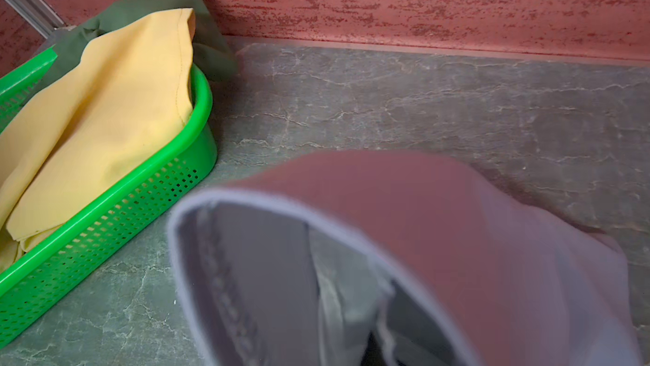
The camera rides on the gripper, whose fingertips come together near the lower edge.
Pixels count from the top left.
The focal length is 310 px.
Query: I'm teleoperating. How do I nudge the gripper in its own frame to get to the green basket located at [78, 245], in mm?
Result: Left 242 millimeters, down 108 millimeters, forward 176 millimeters
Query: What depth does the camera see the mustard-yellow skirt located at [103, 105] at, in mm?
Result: 355 millimeters
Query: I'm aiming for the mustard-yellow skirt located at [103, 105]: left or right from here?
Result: Left
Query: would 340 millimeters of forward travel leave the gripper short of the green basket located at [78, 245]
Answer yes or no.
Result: No
